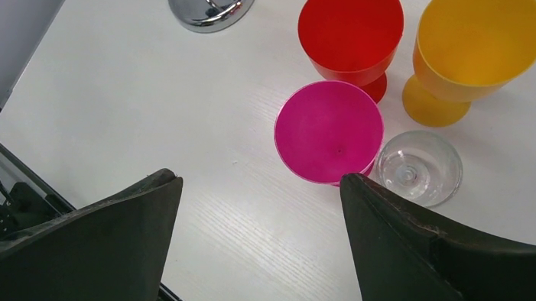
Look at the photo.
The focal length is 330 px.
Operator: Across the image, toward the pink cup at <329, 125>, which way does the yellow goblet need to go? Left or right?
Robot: left
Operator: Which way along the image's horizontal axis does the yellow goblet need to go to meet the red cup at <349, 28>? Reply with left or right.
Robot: left
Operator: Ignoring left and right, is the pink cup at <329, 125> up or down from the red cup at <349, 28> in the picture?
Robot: down
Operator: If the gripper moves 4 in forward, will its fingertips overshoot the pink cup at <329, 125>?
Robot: no
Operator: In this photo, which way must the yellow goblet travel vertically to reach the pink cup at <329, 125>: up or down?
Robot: down
